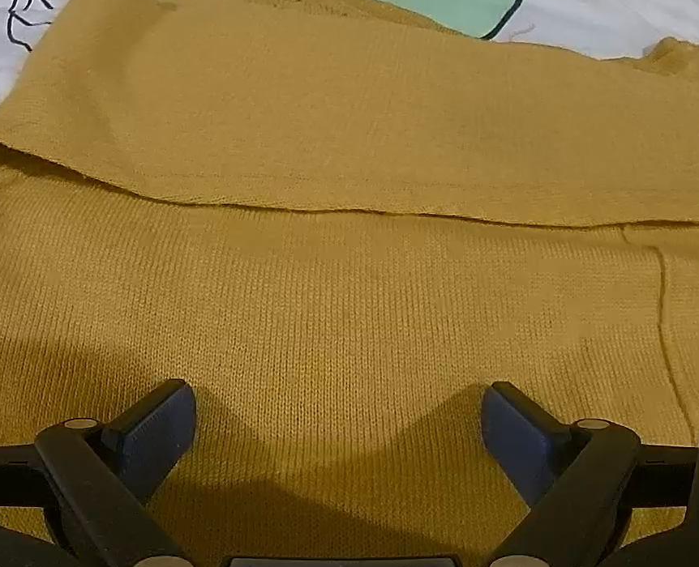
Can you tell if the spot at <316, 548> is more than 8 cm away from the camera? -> yes
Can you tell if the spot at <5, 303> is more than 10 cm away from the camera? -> yes
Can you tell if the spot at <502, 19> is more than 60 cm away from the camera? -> no
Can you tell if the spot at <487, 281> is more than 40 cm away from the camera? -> no
